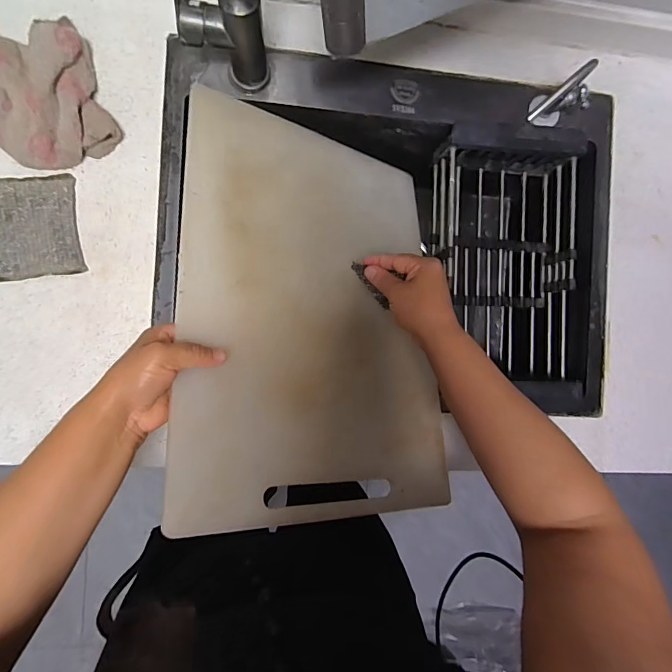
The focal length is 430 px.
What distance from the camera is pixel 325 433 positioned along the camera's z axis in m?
0.434

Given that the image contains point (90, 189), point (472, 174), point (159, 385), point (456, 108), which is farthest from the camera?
point (472, 174)

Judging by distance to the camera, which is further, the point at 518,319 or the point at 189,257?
the point at 518,319

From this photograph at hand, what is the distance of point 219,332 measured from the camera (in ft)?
1.298

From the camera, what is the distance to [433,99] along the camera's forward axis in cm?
56.6

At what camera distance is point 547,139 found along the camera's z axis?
22.63 inches

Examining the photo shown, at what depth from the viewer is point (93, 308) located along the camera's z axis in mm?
503

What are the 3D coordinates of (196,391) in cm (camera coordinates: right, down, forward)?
(-12.0, 4.8, 37.1)

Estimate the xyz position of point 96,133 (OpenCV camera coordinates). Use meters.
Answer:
(-0.267, -0.226, 0.479)

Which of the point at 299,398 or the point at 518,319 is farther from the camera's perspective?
the point at 518,319

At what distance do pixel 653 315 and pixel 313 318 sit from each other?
486 millimetres

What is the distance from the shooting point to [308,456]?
0.417 m

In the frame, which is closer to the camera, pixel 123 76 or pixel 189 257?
pixel 189 257

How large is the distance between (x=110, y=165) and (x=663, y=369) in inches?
30.29

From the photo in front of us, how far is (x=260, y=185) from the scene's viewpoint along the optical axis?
475 mm

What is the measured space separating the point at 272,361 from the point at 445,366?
16.4cm

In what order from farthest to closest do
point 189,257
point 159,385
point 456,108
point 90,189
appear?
point 456,108 → point 90,189 → point 189,257 → point 159,385

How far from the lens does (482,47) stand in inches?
22.63

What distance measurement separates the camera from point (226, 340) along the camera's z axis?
396mm

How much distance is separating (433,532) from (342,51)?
140.1 centimetres

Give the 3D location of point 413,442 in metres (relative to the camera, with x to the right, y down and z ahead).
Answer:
(0.090, 0.124, 0.497)

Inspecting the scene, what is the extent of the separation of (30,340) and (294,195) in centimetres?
34.7

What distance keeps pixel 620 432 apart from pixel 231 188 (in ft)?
1.954
